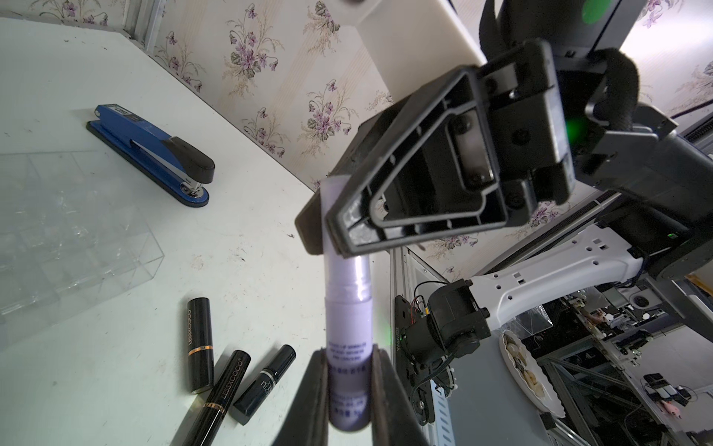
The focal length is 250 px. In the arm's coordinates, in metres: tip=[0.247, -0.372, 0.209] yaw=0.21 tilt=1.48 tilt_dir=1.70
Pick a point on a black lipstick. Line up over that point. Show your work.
Black lipstick: at (261, 387)
Spot straight below the gripper: (352, 361)
Error right in the image ~ 0.037 m (as if seen from straight overhead; perspective puts the point's pixel left of the landing spot)
Error up in the image ~ 0.065 m (as if seen from straight overhead; perspective puts the point's pixel below the landing spot)
Image right, in the arm's axes = (cos(yaw), sin(yaw)) = (cos(0.21), sin(0.21)) = (0.978, 0.208)
Image up, in the arm's axes = (-sin(yaw), cos(yaw)) = (-0.208, 0.978)
Move = error right * image right + error up * image up = 0.037 * (0.978, 0.208) + 0.065 * (-0.208, 0.978) = (0.023, 0.071) m
Goal = tip + move = (0.247, -0.372) + (0.023, 0.071) = (0.270, -0.301) m
Length of the move = sqrt(0.023**2 + 0.071**2) = 0.075 m
Lined up to begin with (within 0.02 m)? 0.075 >= 0.02, so no
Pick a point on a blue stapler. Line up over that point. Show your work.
Blue stapler: at (179, 168)
Spot straight below the gripper: (352, 361)
Error right in the image ~ -0.149 m
Error up in the image ~ 0.245 m
Image right, in the arm's axes = (cos(yaw), sin(yaw)) = (cos(0.21), sin(0.21)) = (0.978, 0.208)
Image up, in the arm's axes = (-sin(yaw), cos(yaw)) = (-0.208, 0.978)
Move = error right * image right + error up * image up = -0.149 * (0.978, 0.208) + 0.245 * (-0.208, 0.978) = (-0.197, 0.209) m
Goal = tip + move = (0.247, -0.372) + (-0.197, 0.209) = (0.050, -0.163) m
Length of the move = sqrt((-0.197)**2 + 0.209**2) = 0.287 m
Lined up to begin with (within 0.02 m)? 0.287 >= 0.02, so no
